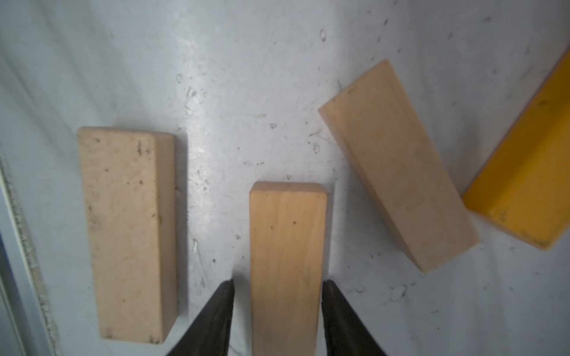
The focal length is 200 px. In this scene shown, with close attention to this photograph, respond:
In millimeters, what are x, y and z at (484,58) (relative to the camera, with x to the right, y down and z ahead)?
(82, -44, 79)

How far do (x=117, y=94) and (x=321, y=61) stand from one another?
0.083 metres

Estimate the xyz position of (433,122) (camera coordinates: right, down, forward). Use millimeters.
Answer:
(65, -22, 83)

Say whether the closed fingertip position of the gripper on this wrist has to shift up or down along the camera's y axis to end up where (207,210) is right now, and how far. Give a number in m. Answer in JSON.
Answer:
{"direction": "up", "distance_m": 0.037}

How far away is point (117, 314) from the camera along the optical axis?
0.083 m

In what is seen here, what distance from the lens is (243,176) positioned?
88 mm

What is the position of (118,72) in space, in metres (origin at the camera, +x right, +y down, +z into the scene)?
(-0.063, -0.039, 0.079)

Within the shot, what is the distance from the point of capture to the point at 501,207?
75mm

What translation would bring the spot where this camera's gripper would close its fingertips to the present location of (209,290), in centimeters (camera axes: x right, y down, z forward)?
(-3.5, 0.1, 0.4)

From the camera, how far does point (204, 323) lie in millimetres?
69

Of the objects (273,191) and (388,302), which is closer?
(273,191)

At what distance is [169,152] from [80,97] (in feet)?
0.140

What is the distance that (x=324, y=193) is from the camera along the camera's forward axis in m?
0.075

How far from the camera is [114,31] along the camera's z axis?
0.077 metres

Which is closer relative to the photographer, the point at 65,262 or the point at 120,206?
the point at 120,206

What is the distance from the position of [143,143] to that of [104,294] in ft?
0.203

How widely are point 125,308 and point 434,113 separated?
14.9 cm

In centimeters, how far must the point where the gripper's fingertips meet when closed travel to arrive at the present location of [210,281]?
3.4

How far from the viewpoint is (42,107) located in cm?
8.2

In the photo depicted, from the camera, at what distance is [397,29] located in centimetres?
7.7

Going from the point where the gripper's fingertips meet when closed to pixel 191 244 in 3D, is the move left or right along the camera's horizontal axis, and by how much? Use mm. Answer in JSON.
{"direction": "left", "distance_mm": 41}

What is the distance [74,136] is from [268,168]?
0.272ft

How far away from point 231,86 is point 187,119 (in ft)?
0.073

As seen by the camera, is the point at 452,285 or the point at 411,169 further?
the point at 452,285

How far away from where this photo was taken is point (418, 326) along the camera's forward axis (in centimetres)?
10.3
